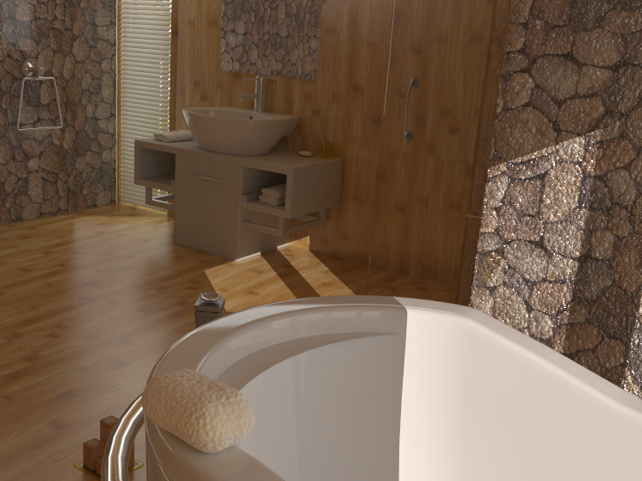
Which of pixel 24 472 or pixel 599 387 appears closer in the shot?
pixel 599 387

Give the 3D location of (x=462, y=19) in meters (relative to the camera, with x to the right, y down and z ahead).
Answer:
(0.59, -0.93, 3.25)

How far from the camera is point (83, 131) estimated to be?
4933mm

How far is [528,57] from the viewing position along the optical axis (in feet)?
7.97

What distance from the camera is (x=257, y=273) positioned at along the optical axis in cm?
403

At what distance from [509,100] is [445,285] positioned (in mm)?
1272

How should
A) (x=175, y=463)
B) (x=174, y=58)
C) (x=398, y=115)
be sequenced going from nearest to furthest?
(x=175, y=463)
(x=398, y=115)
(x=174, y=58)

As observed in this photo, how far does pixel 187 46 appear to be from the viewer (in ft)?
15.6

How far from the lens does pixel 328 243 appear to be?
446cm

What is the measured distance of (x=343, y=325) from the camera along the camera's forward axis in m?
1.58

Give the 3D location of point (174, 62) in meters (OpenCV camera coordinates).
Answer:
(-0.93, -1.13, 4.84)

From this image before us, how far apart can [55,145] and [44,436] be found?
9.44ft

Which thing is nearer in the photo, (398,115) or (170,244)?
(398,115)

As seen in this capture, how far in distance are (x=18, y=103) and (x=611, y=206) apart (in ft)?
11.4

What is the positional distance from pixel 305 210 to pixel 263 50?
3.44 ft

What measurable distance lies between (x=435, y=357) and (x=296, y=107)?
118 inches

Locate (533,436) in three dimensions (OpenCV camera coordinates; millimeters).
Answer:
(423, 390, 1532)

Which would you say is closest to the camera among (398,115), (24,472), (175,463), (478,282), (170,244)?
(175,463)

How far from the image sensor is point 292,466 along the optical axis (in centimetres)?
155

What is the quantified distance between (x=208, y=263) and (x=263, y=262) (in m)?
0.31

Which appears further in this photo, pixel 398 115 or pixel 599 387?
pixel 398 115

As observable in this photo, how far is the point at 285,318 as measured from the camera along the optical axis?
1506 millimetres

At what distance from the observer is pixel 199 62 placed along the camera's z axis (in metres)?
4.73
